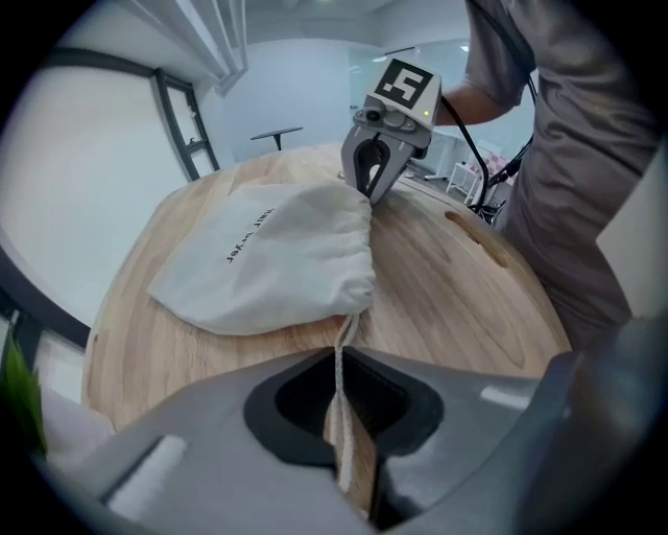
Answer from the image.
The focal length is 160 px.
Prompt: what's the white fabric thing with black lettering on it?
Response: It's a white cloth drawstring bag.

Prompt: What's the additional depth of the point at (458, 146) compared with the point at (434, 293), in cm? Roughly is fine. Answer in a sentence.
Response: The point at (458, 146) sits 153 cm further back.

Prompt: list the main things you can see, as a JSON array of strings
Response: ["drawstring bag", "wooden tabletop", "near gripper", "second gripper with a black and white marker", "person in a grey shirt", "black cable", "green leaves", "window"]

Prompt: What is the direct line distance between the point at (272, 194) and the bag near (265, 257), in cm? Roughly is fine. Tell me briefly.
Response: Estimated: 17 cm.

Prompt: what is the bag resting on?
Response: The bag is on the wooden tabletop.

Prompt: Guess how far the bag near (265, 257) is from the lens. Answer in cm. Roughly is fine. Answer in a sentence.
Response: That's 14 cm.

